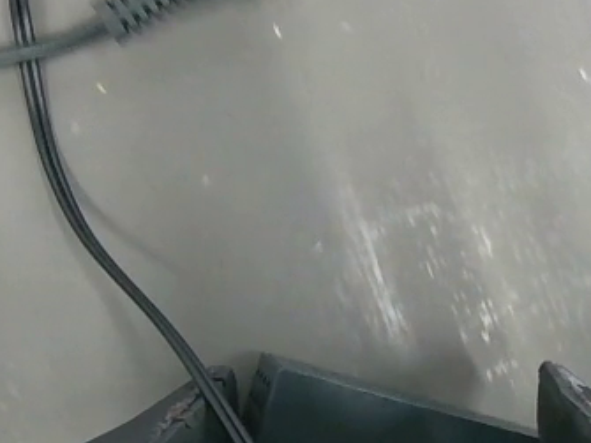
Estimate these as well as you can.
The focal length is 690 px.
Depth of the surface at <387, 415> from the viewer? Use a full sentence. The surface at <387, 415> appears at a camera distance of 13.7 cm.
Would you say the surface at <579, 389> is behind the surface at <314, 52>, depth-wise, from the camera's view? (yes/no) no
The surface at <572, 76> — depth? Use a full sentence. The surface at <572, 76> sits 17.0 cm from the camera.
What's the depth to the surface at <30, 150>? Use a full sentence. The surface at <30, 150> is at a depth of 15.0 cm.
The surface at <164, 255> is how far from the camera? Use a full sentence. The distance between the lens and the surface at <164, 255> is 15.2 cm.
